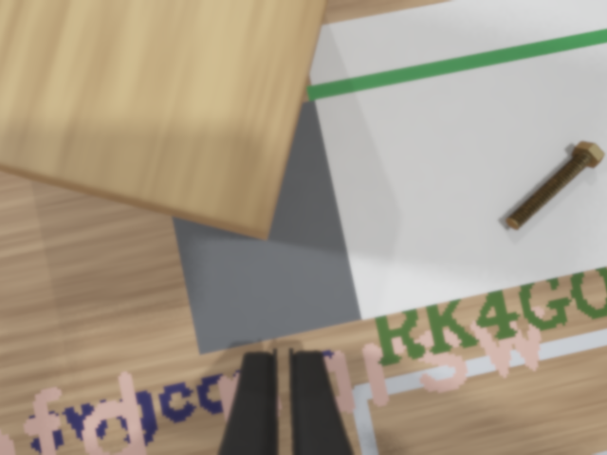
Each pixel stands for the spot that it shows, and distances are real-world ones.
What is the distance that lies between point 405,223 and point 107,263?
73 millimetres

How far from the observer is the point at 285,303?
0.359 ft

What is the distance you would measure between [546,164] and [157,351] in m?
0.107

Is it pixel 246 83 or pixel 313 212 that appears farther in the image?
pixel 313 212

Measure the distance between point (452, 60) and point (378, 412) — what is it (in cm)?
8.9

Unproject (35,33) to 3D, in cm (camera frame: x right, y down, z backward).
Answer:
(-3.1, -2.2, -5.0)

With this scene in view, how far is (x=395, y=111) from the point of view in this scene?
0.373 ft

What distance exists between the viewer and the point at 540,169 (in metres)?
0.116

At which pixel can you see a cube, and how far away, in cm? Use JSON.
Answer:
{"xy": [109, 96], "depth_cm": 5.1}

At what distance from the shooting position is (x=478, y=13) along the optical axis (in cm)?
11.7

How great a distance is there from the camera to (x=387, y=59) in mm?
114

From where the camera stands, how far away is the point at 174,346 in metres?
0.107

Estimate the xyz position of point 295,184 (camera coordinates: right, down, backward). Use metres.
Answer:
(-0.002, -0.011, -0.111)

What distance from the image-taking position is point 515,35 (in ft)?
0.385

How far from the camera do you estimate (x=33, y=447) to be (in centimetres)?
10.3

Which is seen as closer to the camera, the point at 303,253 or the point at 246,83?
the point at 246,83

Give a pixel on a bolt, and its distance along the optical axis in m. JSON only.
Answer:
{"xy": [557, 182], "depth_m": 0.111}

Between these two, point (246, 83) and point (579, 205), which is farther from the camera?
point (579, 205)
